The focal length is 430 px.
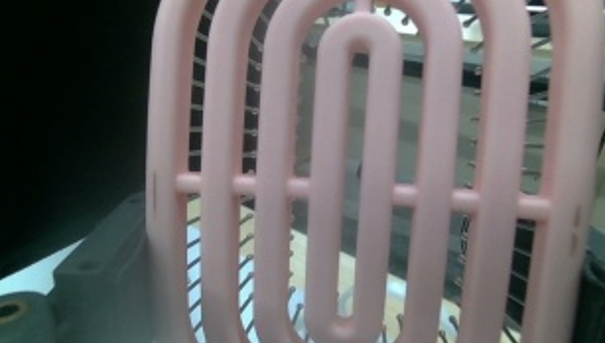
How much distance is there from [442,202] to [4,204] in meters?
1.436

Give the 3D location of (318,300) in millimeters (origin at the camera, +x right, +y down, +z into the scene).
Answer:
(3, 22, 73)

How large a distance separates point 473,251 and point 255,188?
37 mm

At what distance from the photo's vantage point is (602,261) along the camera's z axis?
0.228ft

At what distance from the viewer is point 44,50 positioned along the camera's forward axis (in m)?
1.173

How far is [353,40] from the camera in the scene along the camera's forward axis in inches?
2.76

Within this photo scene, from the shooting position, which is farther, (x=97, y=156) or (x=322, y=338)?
(x=97, y=156)

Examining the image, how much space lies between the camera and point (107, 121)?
1399 millimetres

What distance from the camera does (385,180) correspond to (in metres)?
0.069

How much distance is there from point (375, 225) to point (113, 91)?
148.3cm

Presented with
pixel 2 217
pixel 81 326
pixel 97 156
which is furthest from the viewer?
pixel 97 156

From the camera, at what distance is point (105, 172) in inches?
56.86

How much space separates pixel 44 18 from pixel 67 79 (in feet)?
0.578

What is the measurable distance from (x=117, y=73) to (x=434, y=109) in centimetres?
148.1

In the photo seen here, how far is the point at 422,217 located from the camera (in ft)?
0.224

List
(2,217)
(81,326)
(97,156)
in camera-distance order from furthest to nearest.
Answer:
(97,156)
(2,217)
(81,326)

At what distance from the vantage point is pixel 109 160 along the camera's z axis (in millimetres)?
1445

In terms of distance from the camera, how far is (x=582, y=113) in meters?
0.067

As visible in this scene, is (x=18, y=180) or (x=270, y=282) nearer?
(x=270, y=282)

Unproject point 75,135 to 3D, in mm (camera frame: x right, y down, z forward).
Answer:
(-707, -114, 1318)

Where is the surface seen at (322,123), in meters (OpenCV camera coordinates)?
(0.003, -0.008, 0.071)

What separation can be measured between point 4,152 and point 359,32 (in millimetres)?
1369
